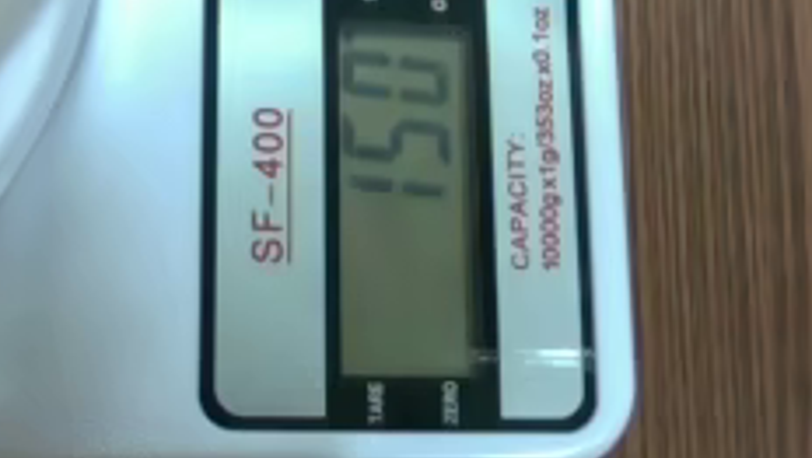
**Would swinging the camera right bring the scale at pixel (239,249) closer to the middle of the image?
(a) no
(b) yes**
a

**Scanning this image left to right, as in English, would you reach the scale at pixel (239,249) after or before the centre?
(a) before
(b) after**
a

